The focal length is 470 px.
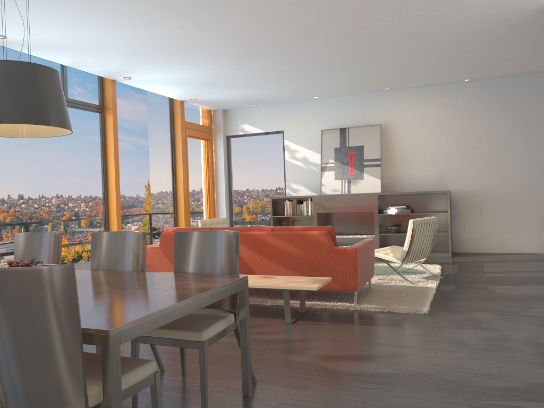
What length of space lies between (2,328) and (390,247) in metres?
5.49

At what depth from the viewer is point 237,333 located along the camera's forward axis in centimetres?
289

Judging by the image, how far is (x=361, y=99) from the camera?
9.42 meters

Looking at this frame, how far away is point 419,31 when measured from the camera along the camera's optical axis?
19.1 ft

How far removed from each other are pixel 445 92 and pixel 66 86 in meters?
6.56

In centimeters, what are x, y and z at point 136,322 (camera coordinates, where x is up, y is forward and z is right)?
(-48, 186, -54)

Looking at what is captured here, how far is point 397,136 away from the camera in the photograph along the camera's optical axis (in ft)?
30.1

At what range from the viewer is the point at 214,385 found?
116 inches

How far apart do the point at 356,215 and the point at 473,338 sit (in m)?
5.20

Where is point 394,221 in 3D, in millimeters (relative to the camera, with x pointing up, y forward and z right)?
(-422, 9070, 2368)

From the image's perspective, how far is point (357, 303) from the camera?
16.1ft

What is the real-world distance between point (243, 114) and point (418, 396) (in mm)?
8440

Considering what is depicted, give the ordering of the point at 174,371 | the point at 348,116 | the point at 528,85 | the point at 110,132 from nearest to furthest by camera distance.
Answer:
the point at 174,371 → the point at 110,132 → the point at 528,85 → the point at 348,116

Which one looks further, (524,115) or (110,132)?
(524,115)

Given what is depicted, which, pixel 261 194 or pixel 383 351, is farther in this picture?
pixel 261 194

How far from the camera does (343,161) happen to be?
9331 millimetres

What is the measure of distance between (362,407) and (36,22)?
4984mm

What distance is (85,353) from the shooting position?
2193 millimetres

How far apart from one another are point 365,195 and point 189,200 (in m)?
3.59

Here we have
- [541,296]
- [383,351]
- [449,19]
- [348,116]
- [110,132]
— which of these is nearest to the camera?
[383,351]

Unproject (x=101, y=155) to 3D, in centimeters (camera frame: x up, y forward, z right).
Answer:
(72, 758, -275)

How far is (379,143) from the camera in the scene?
9.11 m
